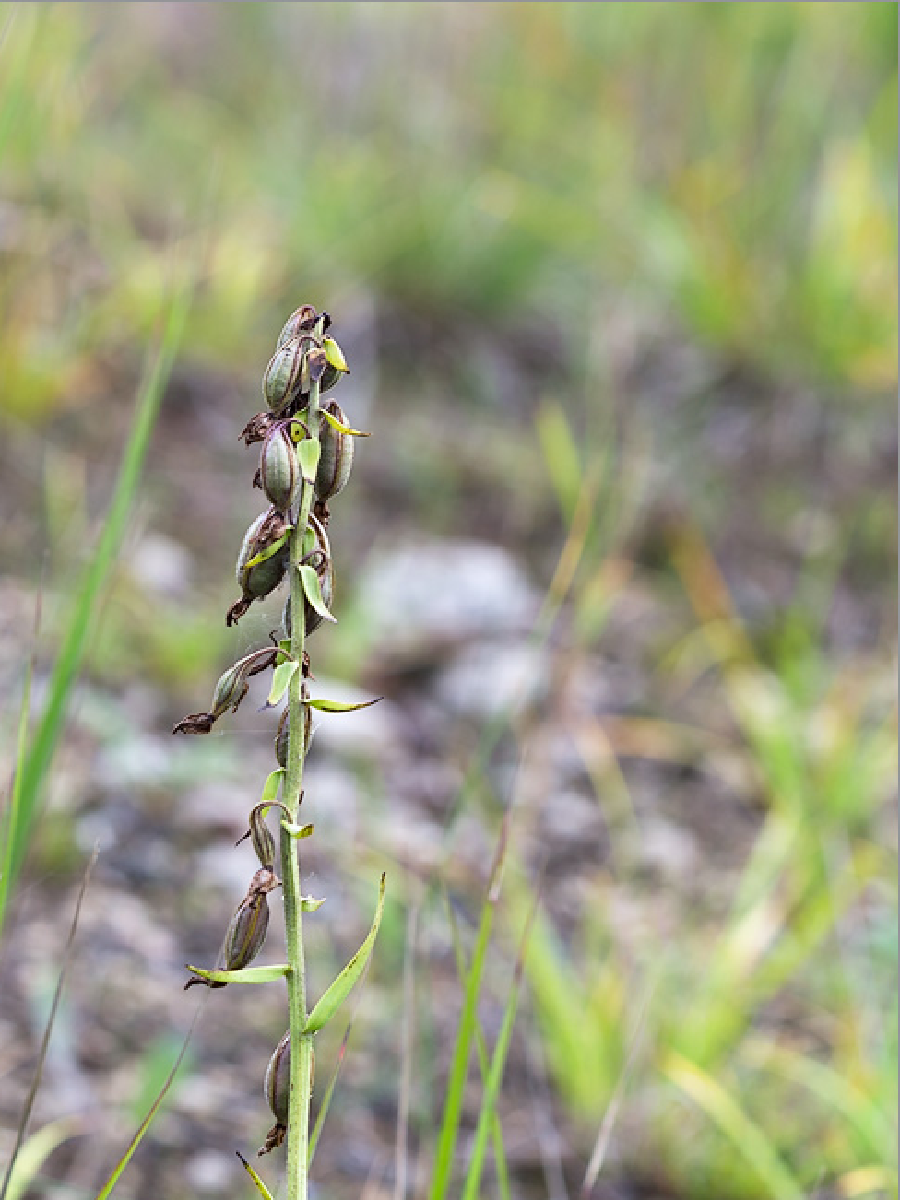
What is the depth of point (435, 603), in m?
2.87
